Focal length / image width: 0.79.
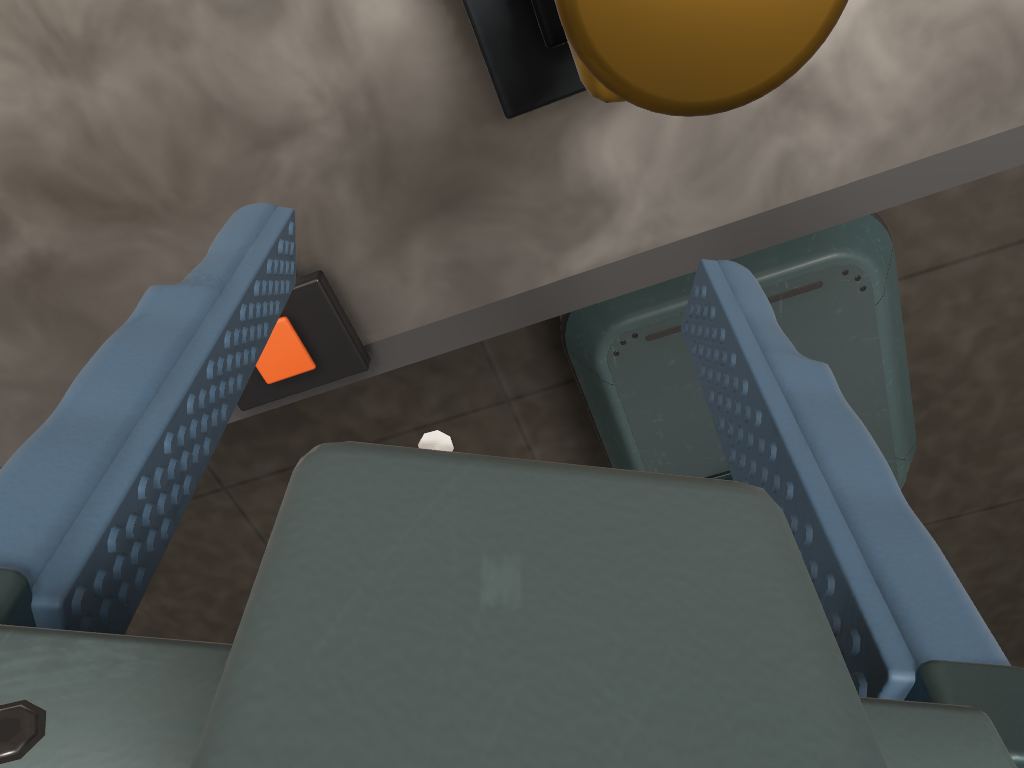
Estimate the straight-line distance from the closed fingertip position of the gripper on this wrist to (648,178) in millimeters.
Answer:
252

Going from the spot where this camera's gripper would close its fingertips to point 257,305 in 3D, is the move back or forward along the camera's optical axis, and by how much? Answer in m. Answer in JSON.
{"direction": "back", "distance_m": 0.030}

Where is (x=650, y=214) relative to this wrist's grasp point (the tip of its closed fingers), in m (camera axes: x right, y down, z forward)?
(0.073, -0.062, 0.240)

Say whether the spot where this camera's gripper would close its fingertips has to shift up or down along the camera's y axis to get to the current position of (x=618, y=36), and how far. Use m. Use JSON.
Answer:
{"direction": "up", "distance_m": 0.041}

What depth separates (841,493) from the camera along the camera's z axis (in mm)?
105

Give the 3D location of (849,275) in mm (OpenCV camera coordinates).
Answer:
(449, -144, 1081)

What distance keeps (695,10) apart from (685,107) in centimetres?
1.7

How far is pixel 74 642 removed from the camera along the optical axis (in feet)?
0.200

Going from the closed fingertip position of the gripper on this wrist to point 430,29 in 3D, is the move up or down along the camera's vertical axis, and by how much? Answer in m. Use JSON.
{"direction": "up", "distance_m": 0.133}

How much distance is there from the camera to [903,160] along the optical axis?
0.393 metres

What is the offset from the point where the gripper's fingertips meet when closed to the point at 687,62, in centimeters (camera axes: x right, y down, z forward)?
(3.6, -3.7, -1.4)

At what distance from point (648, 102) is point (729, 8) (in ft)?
0.070

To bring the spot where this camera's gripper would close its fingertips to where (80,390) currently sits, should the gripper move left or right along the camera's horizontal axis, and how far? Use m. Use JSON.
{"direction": "left", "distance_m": 0.051}

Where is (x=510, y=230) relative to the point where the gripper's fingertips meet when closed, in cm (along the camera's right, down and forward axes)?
(0.2, -5.4, 24.4)

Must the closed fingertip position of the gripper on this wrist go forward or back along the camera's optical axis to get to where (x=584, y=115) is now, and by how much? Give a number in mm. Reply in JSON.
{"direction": "forward", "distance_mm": 213}

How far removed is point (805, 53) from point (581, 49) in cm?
4.2

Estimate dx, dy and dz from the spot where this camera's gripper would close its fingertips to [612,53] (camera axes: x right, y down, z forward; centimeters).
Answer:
(2.2, -3.9, -1.5)

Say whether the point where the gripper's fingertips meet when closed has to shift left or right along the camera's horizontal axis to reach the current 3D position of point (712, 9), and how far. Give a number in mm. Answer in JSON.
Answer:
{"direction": "right", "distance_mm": 40}

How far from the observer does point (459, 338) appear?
1.462 ft

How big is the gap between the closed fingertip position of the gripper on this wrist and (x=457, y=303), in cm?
26.9
